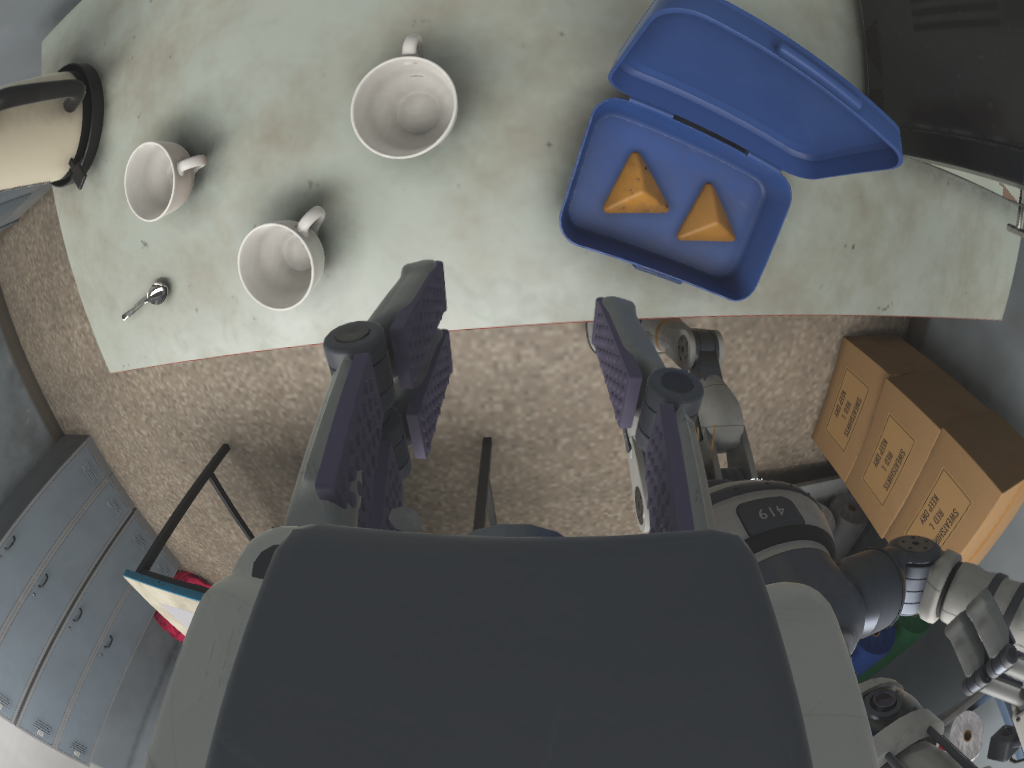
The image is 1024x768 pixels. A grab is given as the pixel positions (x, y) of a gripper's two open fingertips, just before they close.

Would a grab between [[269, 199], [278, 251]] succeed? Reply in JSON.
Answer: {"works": true}

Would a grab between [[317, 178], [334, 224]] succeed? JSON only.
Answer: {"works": false, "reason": "off_balance"}

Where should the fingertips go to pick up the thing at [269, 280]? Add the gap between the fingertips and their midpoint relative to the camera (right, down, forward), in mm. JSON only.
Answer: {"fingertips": [[302, 211], [320, 297]], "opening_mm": 90, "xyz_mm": [-195, -125, 363]}

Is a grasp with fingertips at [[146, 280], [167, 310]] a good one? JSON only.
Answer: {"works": true}

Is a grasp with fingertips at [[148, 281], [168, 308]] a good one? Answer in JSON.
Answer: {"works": true}

